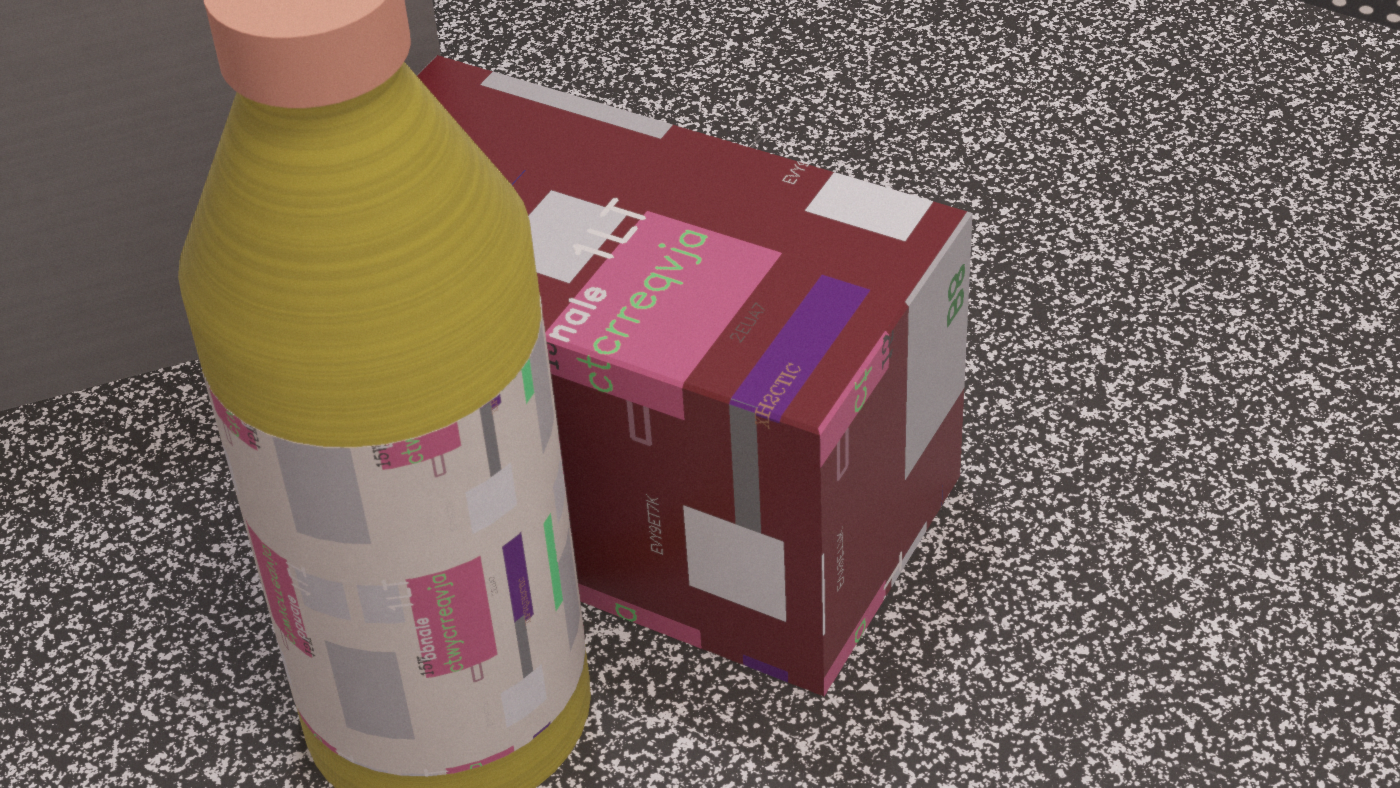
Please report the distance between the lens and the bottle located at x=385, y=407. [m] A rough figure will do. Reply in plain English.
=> Depth: 0.37 metres.
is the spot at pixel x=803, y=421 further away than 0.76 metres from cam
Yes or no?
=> No
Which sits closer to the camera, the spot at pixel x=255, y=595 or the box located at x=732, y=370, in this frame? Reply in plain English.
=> The nearer one is the box located at x=732, y=370.
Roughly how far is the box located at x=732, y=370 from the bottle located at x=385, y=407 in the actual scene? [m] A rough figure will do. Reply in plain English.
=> Estimated: 0.08 metres.
